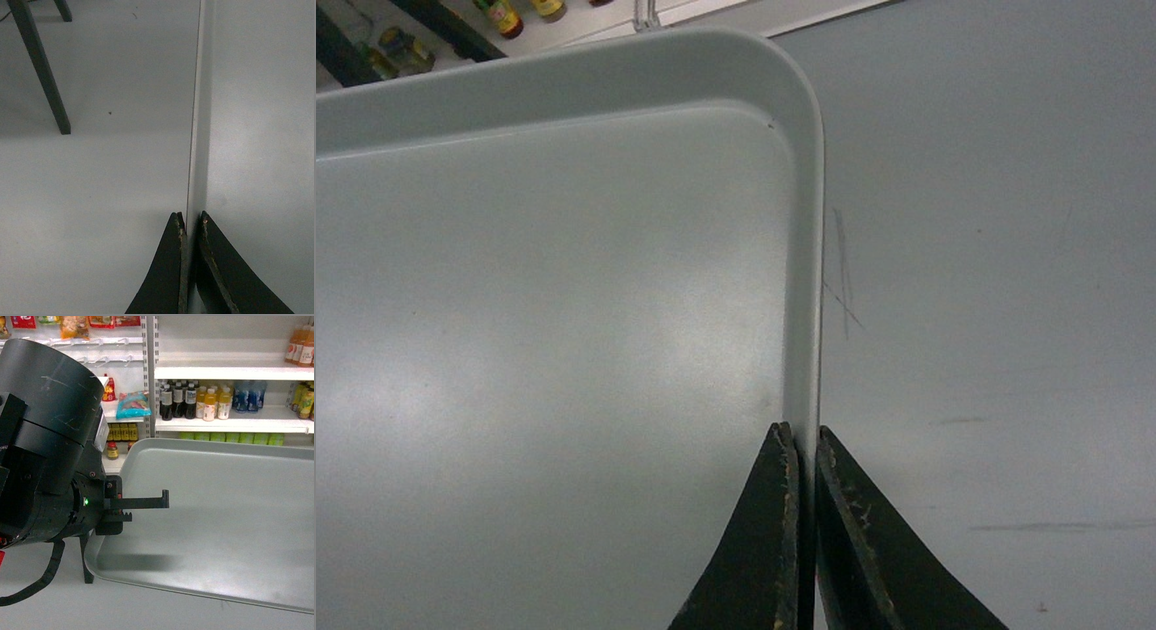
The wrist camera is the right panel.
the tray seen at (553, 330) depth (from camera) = 124 mm.
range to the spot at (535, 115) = 143 mm.
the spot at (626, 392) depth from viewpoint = 115 mm.
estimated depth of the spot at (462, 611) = 109 mm.
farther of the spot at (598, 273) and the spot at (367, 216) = The spot at (367, 216).
